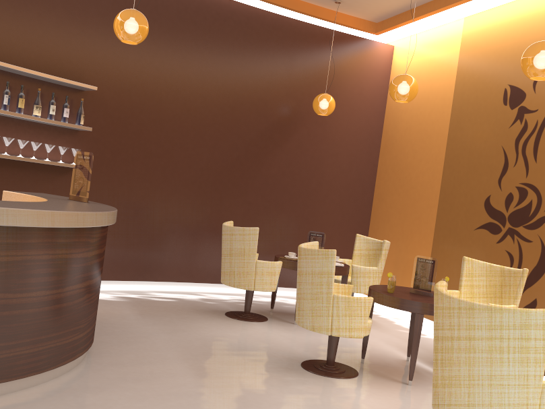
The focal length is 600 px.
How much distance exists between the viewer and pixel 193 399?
12.5 feet

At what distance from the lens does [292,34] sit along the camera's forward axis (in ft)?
26.9

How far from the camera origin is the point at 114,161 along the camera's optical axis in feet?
22.9

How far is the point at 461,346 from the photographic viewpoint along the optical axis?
290 cm

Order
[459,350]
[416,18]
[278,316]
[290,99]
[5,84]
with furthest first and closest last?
[290,99] → [416,18] → [278,316] → [5,84] → [459,350]

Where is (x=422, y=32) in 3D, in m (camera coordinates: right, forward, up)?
(2.07, 8.26, 2.36)

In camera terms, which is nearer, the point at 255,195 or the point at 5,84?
the point at 5,84

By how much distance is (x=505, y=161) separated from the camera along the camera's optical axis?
6.54m

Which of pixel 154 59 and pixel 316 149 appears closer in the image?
pixel 154 59

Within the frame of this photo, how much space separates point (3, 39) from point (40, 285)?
341 centimetres

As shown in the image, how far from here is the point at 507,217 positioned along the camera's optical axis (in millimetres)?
6411

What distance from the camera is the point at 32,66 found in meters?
6.17

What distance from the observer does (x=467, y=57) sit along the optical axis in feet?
24.1

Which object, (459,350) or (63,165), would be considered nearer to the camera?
(459,350)

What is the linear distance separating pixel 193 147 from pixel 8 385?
4530 mm

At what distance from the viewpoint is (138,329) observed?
540 cm

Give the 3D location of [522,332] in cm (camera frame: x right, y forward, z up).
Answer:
(114, 272, -58)

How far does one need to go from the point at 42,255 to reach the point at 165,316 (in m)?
2.67

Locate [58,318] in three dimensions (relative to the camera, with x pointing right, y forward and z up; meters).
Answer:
(-1.35, 3.73, -0.72)

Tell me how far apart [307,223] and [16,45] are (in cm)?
438

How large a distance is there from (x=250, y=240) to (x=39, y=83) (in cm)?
276

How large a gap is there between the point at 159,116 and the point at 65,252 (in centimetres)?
384

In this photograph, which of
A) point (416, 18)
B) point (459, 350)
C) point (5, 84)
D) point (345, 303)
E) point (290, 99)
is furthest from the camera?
point (290, 99)
